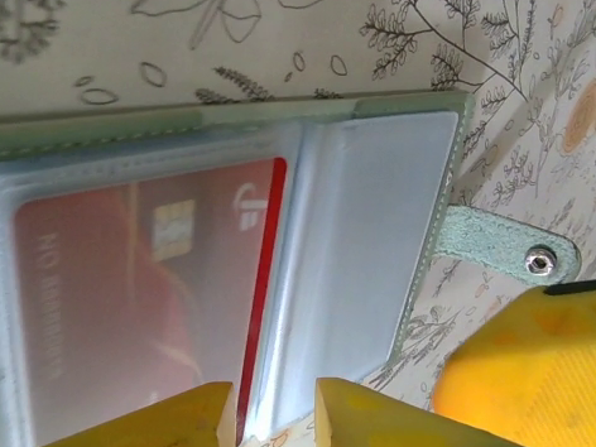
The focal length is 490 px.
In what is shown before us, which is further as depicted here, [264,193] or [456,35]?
[456,35]

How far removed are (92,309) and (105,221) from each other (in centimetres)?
1.6

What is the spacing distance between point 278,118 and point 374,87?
0.119ft

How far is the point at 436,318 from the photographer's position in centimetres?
23.2

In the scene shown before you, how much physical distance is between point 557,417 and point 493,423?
13mm

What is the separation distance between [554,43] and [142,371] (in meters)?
0.192

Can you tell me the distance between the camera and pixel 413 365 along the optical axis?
23.7 cm

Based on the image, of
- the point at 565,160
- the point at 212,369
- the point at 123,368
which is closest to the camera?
the point at 123,368

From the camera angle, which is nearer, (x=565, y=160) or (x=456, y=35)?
(x=456, y=35)

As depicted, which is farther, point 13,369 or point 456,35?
point 456,35

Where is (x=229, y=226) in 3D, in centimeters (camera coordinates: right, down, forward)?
(-1.4, 0.1, 9.7)

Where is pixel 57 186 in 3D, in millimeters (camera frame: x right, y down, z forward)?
(-35, -5, 70)

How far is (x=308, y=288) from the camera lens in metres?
0.129

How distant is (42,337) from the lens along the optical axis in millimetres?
77

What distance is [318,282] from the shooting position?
131mm

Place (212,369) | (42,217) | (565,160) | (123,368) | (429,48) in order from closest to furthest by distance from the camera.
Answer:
1. (42,217)
2. (123,368)
3. (212,369)
4. (429,48)
5. (565,160)

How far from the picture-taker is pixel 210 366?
4.36 inches

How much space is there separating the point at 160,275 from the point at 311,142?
0.140 ft

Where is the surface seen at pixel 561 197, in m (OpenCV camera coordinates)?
(0.153, -0.015, 0.295)

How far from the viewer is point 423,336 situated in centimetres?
23.0

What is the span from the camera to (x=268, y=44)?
97mm

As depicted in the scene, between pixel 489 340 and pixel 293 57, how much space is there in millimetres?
73

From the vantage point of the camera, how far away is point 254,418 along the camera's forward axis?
0.138m
